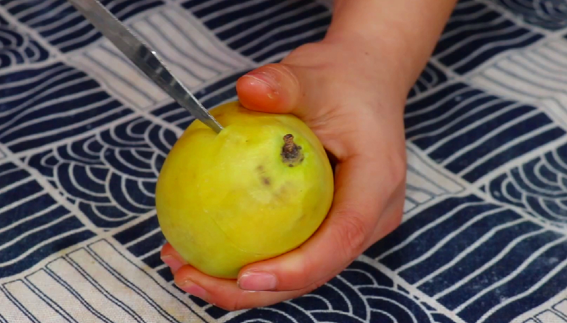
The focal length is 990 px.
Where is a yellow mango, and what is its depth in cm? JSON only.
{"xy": [242, 189], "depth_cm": 44.3}
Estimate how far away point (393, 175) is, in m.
0.519
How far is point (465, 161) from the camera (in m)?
0.605
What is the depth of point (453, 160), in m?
0.606
